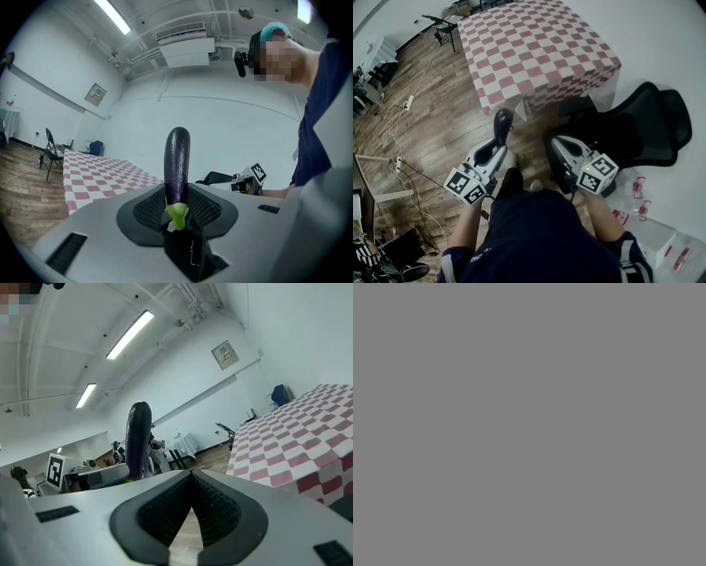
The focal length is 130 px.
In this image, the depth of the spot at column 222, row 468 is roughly 2.22 metres.
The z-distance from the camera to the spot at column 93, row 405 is 4.73 metres.
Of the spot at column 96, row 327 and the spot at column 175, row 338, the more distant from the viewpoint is the spot at column 175, row 338.
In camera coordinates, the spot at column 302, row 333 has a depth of 0.62 metres.
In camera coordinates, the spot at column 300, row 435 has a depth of 0.49 metres.
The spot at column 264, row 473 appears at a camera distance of 0.47 metres.
